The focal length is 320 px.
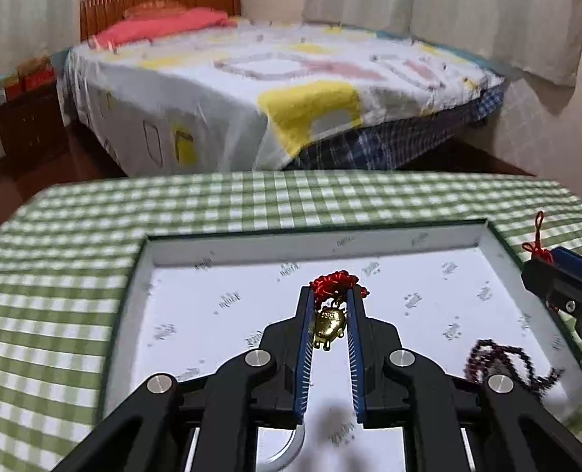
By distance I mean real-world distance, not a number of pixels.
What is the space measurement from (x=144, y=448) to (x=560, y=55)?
1.694m

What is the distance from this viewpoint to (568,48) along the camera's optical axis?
815mm

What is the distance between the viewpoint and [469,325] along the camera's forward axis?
223 mm

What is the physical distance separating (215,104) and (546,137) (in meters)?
1.592

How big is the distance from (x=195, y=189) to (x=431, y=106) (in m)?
0.679

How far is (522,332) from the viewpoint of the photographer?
0.687 feet

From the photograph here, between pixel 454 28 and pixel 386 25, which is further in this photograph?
pixel 386 25

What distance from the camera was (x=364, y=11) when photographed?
146.0cm

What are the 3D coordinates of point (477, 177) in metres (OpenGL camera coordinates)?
(0.301, 0.094, -0.449)

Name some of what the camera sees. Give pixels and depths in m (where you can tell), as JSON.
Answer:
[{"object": "green checked cloth", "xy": [21, 325]}, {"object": "dark red bead necklace", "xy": [501, 360]}, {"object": "white bangle", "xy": [287, 451]}, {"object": "red knotted cord", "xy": [334, 285]}, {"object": "bed", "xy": [279, 92], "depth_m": 0.459}]

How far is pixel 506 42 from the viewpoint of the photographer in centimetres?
103.5

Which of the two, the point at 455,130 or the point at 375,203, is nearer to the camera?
the point at 375,203

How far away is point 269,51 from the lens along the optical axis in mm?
792

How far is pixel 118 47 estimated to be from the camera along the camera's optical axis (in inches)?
52.79

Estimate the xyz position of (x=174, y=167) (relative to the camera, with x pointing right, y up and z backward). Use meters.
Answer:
(-0.263, 0.148, -0.667)

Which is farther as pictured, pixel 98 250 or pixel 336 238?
pixel 98 250

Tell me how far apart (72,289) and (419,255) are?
0.335 meters

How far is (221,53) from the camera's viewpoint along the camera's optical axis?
2.452 ft
